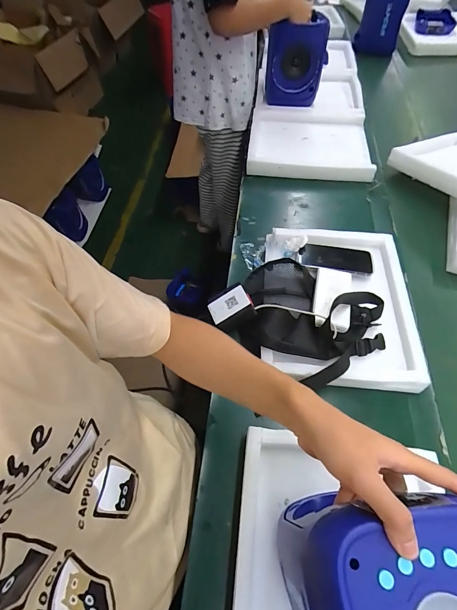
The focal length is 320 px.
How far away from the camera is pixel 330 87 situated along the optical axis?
1.15m

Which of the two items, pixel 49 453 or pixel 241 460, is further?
pixel 241 460

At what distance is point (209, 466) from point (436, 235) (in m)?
0.75

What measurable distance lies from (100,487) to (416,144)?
112.1cm

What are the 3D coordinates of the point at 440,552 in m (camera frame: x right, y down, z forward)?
(0.164, 0.190, 0.244)

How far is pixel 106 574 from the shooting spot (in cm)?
36.6

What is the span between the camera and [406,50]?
148.4 cm

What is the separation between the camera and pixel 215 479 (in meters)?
0.50

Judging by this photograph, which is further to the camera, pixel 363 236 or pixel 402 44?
pixel 402 44

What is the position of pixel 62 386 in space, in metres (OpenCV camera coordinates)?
(-0.149, 0.074, 0.285)

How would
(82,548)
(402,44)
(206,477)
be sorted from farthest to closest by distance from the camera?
1. (402,44)
2. (206,477)
3. (82,548)

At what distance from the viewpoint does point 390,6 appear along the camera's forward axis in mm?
1224

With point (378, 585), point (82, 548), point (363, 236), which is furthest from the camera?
point (363, 236)

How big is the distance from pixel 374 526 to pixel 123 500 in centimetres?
30.2

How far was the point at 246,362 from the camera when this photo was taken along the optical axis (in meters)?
0.38

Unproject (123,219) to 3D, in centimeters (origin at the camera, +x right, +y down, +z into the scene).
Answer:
(-68.1, -55.2, 205.1)

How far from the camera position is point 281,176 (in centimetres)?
90.2

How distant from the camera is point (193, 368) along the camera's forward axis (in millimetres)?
426

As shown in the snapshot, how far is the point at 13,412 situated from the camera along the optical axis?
0.24 m

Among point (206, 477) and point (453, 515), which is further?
point (206, 477)

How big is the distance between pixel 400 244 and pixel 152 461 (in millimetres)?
774

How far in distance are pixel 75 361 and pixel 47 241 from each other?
0.12m

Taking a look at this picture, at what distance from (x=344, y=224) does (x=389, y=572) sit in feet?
2.42
